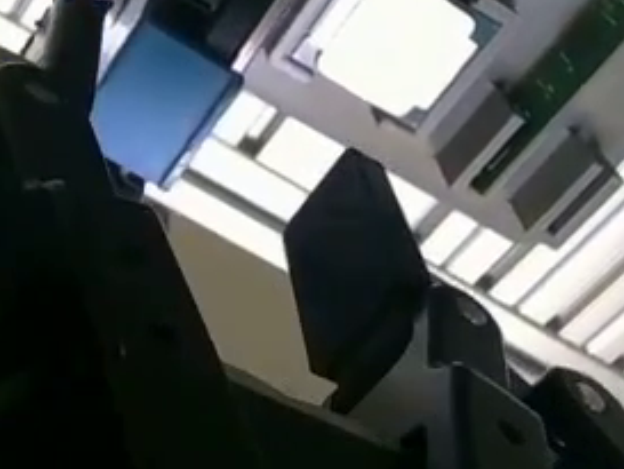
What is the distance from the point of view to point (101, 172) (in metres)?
0.096

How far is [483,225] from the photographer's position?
0.364 meters

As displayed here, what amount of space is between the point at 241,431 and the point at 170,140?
0.092m

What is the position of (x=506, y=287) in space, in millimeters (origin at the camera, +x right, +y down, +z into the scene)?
(79, 21, 393)

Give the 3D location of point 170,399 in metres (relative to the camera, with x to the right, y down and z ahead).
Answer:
(-0.011, 0.013, 0.072)

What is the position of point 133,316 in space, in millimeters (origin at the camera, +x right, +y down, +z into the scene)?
(-16, 7, 78)

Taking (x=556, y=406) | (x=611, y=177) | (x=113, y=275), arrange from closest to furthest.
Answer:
(x=113, y=275) < (x=556, y=406) < (x=611, y=177)

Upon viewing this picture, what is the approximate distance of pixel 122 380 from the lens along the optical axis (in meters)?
0.071

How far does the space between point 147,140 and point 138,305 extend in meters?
0.083

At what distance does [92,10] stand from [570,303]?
314 mm

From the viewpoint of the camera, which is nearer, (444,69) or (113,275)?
(113,275)

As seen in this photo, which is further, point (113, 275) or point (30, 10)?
point (30, 10)

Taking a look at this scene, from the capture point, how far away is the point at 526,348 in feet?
1.359

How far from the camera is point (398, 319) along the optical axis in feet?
0.403

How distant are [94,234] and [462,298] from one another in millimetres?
57

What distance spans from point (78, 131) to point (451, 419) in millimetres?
51

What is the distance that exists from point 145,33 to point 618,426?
0.298ft

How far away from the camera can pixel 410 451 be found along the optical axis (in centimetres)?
9.4

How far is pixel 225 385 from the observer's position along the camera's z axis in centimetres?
7.7

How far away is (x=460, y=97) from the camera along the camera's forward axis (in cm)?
32.5

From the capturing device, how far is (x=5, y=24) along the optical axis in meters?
0.304

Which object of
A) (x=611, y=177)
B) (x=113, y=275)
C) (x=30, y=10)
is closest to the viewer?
(x=113, y=275)

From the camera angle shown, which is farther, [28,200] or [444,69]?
[444,69]
